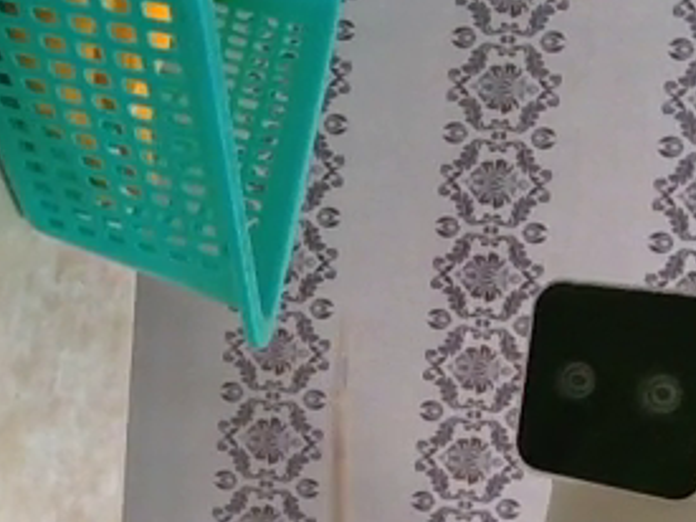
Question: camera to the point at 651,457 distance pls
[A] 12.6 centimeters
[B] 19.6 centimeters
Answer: [B] 19.6 centimeters

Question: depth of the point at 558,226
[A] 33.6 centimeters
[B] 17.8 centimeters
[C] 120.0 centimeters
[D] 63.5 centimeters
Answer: [D] 63.5 centimeters

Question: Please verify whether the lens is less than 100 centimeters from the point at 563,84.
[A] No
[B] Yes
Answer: [B] Yes

